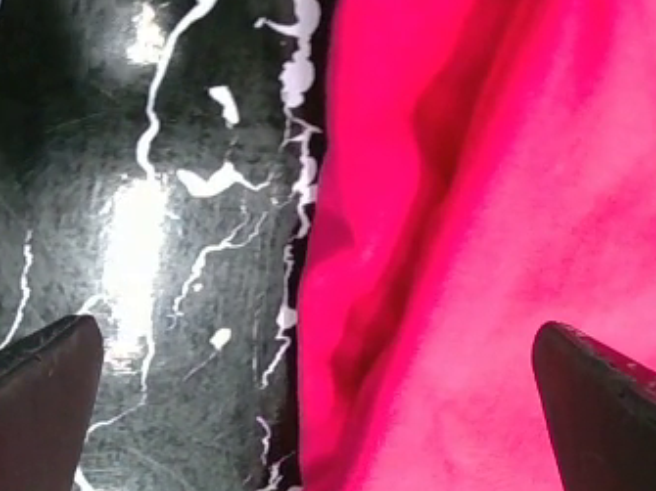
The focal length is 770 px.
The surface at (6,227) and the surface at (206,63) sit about 63 millimetres from each other.
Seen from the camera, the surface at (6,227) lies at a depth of 184 millimetres.
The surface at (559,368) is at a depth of 139 millimetres.
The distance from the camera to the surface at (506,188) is 194 millimetres.
